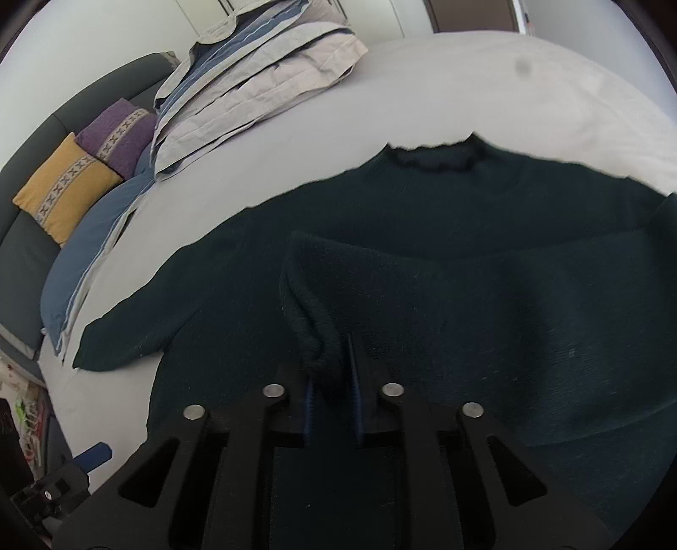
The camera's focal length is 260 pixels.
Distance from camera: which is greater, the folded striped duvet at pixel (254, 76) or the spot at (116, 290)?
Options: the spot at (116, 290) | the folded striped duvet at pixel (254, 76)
the folded striped duvet at pixel (254, 76)
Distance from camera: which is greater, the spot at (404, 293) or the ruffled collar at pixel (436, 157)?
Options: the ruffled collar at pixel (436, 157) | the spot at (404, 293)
the ruffled collar at pixel (436, 157)
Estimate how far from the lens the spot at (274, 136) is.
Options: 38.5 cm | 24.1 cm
38.5 cm
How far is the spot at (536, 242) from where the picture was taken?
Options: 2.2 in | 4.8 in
4.8 in
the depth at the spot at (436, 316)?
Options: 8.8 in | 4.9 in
4.9 in
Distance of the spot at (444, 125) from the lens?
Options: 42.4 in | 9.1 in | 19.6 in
9.1 in
